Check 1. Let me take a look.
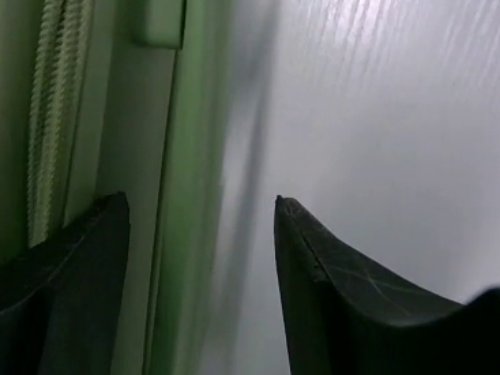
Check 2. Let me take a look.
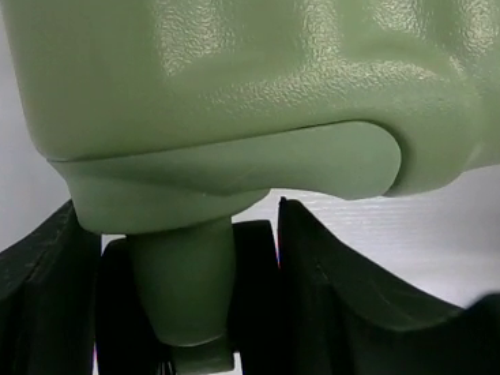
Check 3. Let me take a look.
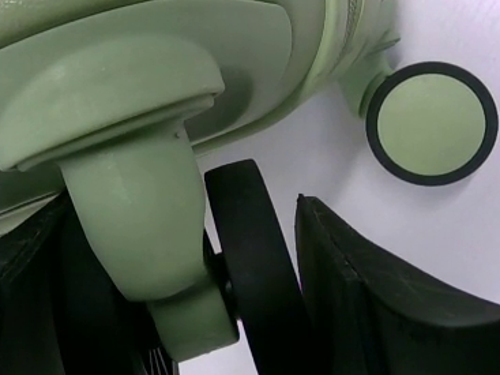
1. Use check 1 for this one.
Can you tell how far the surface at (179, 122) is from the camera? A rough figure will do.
It's roughly 6 inches from the lens.
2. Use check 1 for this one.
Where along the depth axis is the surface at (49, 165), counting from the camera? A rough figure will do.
The surface at (49, 165) sits about 5 inches away.
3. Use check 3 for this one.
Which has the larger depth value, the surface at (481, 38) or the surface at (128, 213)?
The more distant is the surface at (481, 38).
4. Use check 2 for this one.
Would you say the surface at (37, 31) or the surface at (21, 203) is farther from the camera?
Probably the surface at (21, 203).
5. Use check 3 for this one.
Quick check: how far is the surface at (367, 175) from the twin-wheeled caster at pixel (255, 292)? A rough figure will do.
About 8 inches, straight-line.
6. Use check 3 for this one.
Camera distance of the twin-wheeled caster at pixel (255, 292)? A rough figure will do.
I'd say 4 inches.
